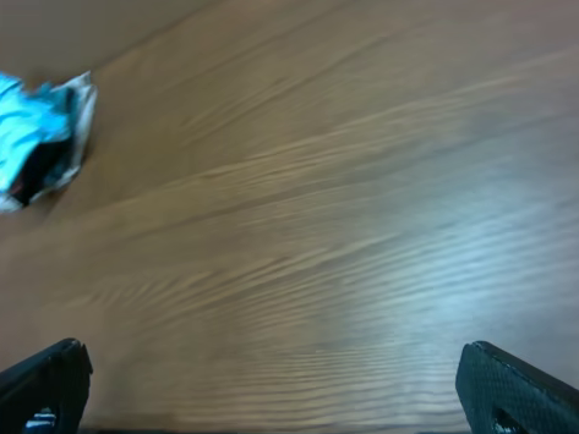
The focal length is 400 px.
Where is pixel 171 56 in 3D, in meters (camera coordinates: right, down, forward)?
(-0.232, -0.317, 0.771)

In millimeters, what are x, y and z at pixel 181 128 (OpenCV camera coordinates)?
(-189, -154, 688)

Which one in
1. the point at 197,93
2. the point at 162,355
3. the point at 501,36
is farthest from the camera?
the point at 197,93

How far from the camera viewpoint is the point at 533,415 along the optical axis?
0.234 feet

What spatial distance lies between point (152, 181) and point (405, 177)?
0.43m

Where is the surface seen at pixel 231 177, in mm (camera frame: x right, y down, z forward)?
(-87, -59, 596)

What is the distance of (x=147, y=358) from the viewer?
56.3 centimetres

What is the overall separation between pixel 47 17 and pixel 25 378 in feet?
3.04

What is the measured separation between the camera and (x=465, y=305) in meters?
0.40

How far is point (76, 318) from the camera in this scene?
662 mm

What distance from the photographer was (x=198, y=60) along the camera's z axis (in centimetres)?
72.8

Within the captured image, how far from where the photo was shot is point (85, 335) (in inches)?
25.11

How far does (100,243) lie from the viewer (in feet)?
2.27

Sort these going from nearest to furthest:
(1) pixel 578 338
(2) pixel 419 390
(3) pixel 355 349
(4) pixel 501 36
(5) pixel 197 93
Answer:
(1) pixel 578 338 → (2) pixel 419 390 → (3) pixel 355 349 → (4) pixel 501 36 → (5) pixel 197 93

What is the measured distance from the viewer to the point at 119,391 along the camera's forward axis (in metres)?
0.57

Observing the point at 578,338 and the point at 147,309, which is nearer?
the point at 578,338

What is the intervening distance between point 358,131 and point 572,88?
22.8 cm

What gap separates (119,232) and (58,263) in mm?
166

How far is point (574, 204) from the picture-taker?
1.264ft

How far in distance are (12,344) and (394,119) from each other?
0.78 metres

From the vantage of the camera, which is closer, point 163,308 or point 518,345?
point 518,345

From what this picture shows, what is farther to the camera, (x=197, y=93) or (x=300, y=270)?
(x=197, y=93)

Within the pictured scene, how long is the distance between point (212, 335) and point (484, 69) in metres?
0.47
